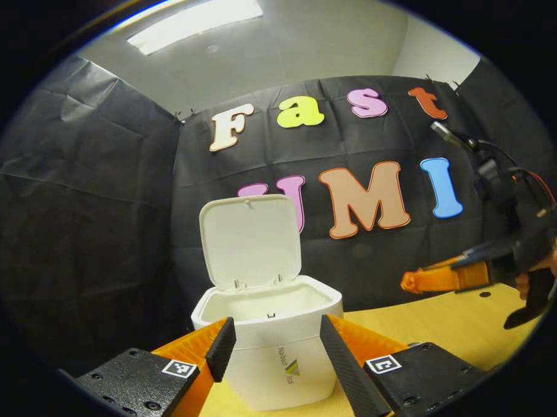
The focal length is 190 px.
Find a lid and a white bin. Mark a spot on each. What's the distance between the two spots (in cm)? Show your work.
Lid: at (249, 224), depth: about 34.2 cm
White bin: at (276, 301), depth: about 34.5 cm
Offset across the image: about 17.4 cm
Depth offset = 34.5 - 34.2 = 0.3 cm
Distance = sqrt(offset across the image^2 + depth offset^2) = sqrt(17.4^2 + 0.3^2) = 17.4 cm
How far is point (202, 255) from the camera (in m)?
0.855
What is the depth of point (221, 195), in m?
0.837
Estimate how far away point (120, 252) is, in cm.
55.4
